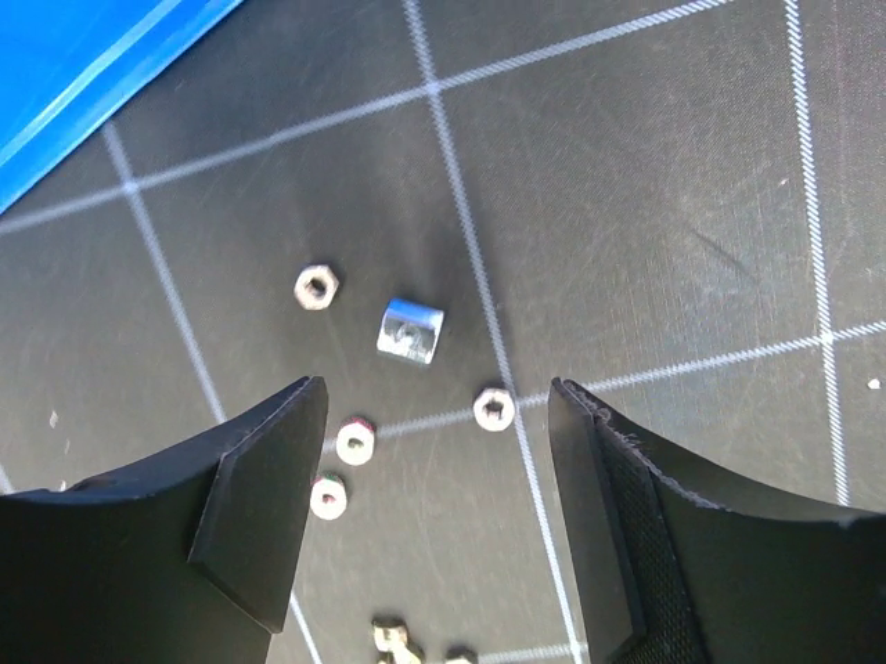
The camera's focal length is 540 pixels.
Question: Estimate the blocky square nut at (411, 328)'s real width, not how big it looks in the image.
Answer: 2 centimetres

